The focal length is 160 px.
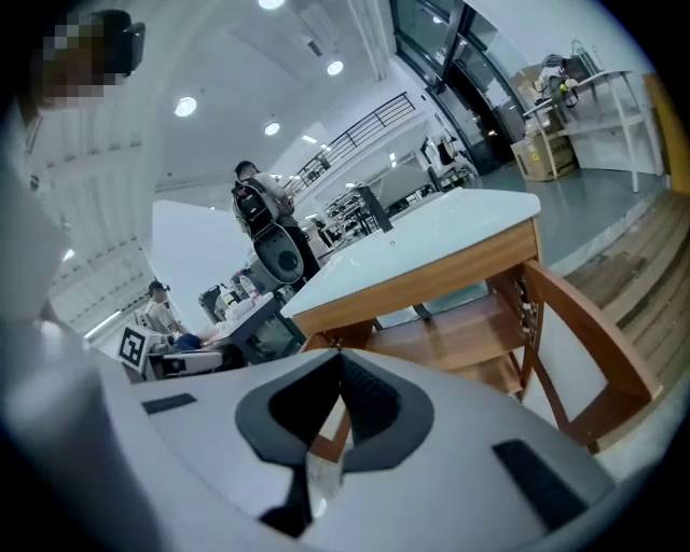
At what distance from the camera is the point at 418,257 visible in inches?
10.09

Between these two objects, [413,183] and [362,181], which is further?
[362,181]

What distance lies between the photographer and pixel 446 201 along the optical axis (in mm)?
434

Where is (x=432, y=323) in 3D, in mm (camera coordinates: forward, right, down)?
(540, 324, 188)

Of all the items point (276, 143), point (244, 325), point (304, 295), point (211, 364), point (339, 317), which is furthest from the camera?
point (276, 143)

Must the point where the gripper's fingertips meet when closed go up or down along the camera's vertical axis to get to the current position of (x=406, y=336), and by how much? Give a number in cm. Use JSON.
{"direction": "down", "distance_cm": 18.7}

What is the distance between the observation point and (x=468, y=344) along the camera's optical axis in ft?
1.26

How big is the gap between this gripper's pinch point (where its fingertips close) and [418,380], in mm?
61

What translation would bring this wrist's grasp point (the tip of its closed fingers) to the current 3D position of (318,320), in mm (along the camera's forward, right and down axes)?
(298, -59, 70)

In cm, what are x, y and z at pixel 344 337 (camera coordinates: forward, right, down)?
(54.8, 0.0, 22.9)

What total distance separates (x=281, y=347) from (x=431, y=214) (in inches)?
44.55

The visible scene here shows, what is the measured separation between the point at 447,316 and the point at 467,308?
0.07 meters

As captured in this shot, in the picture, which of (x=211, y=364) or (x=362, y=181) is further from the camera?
(x=362, y=181)

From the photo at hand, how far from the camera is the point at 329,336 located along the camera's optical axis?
482mm

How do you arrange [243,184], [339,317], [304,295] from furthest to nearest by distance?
[243,184] > [304,295] > [339,317]

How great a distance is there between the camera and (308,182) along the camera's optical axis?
5.83 meters

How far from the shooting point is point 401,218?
0.63 m

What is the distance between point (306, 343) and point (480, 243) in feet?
1.50

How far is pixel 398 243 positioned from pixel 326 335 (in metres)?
0.33

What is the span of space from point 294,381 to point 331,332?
1.512 ft

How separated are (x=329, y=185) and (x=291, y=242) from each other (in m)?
5.36

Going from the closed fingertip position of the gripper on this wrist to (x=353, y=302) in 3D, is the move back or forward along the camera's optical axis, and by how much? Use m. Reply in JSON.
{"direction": "forward", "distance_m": 0.235}

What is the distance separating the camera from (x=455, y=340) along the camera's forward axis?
16.69 inches

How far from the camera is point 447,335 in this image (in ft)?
1.49

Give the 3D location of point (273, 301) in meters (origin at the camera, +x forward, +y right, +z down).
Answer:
(1.028, -0.475, 0.191)

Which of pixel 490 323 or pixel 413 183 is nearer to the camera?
pixel 490 323

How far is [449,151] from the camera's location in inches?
129.62
